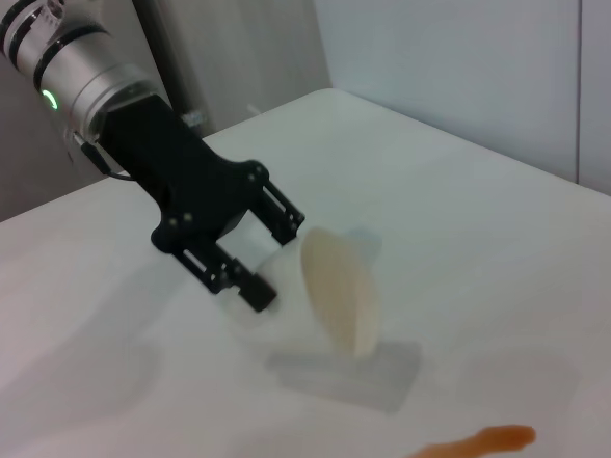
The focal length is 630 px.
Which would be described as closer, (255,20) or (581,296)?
(581,296)

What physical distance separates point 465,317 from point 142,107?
269mm

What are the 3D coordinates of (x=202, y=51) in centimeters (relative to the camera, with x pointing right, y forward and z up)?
(-22.7, 139.7, 39.1)

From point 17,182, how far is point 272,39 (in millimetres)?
732

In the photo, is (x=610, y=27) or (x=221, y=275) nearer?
(x=221, y=275)

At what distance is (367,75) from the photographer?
2.720ft

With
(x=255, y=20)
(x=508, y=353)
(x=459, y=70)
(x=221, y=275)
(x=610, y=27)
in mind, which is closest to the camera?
(x=221, y=275)

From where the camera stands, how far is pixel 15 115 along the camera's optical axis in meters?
1.417

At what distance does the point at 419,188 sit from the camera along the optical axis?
62.3 centimetres

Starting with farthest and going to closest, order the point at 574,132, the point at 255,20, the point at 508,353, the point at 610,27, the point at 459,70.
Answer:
the point at 255,20, the point at 459,70, the point at 574,132, the point at 610,27, the point at 508,353

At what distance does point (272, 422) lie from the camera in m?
0.417

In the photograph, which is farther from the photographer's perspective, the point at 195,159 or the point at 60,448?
the point at 60,448

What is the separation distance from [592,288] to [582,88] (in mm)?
188

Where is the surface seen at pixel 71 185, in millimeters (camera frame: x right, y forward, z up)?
(-576, 1577, 107)

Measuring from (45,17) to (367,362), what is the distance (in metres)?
0.300

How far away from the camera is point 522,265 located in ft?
1.639

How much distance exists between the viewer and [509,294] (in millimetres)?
475

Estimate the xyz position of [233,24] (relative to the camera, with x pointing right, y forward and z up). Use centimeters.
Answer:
(-13.6, 119.6, 38.6)

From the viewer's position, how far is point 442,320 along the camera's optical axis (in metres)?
0.465

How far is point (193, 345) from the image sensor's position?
49.4cm

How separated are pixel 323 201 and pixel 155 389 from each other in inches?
10.18

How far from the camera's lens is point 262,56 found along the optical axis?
114.5 centimetres

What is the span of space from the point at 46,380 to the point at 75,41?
0.266 m
